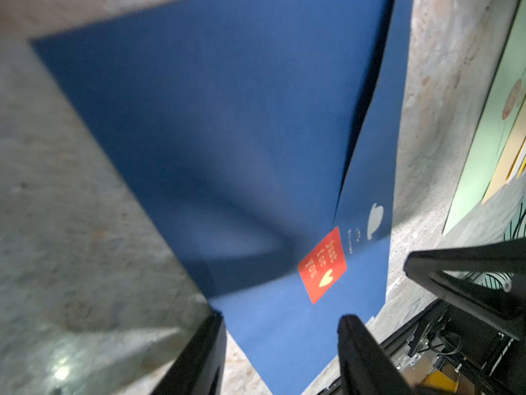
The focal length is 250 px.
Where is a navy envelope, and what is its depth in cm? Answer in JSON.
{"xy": [234, 92], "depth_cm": 6.7}
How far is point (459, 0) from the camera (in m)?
0.11
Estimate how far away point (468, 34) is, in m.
0.13
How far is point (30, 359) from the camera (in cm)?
6.3
